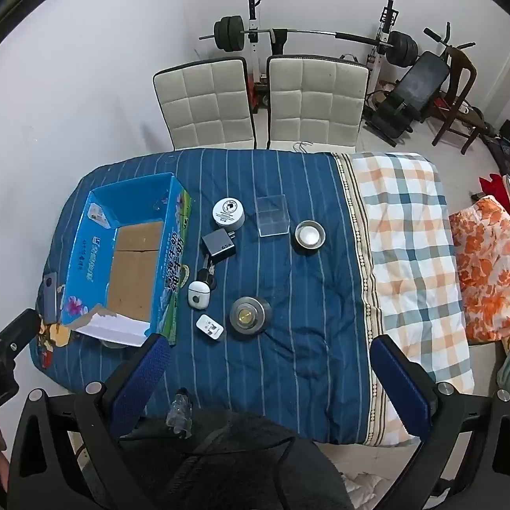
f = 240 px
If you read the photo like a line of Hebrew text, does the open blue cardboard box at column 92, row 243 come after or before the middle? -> after
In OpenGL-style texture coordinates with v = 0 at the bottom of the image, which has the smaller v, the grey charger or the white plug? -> the white plug
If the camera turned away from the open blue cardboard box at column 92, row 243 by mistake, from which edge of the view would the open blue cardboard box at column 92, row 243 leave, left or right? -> left
